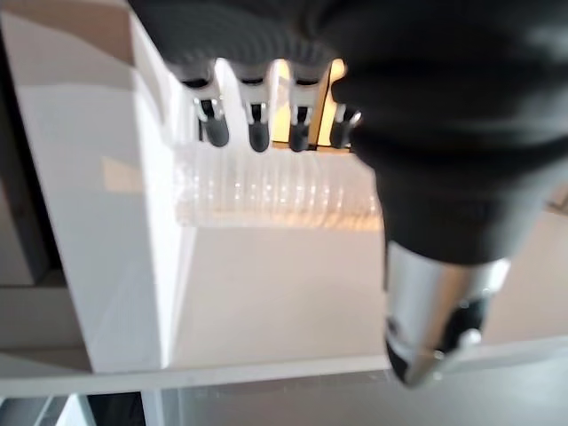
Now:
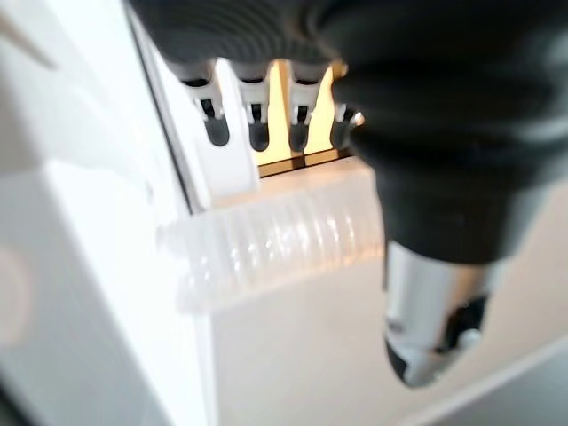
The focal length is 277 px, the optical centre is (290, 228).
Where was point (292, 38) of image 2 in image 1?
on the gripper
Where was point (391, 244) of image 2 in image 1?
on the gripper
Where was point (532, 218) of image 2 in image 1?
on the gripper
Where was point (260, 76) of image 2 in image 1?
on the gripper
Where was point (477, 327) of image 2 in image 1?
on the gripper
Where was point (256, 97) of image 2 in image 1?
on the gripper
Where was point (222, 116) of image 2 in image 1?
on the gripper
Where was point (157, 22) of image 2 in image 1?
on the gripper
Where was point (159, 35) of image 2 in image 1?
on the gripper
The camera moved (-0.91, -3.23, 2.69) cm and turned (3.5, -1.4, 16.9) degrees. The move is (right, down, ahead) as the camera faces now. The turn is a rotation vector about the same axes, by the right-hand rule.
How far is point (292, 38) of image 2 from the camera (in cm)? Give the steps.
Match in image 1: it moves with the camera, so can't triangulate
Depth by eye ~ 6.5 cm
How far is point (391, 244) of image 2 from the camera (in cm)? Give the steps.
Match in image 1: it moves with the camera, so can't triangulate
Depth by eye ~ 7.4 cm
